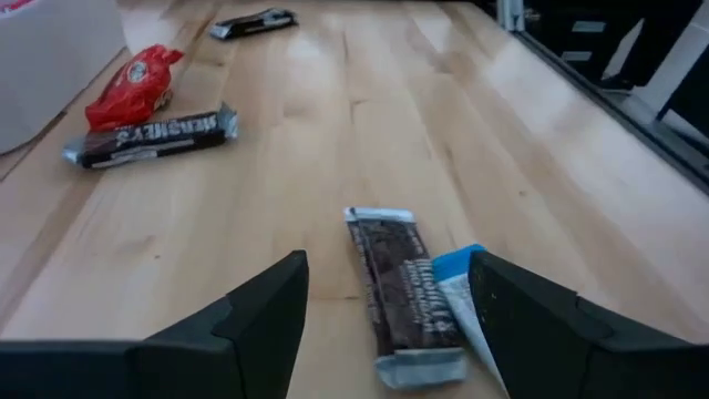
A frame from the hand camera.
For a straight-on approach to the dark bar @ (x=400, y=285), shift the end effector 0.5 centimeters right and 1.6 centimeters down.
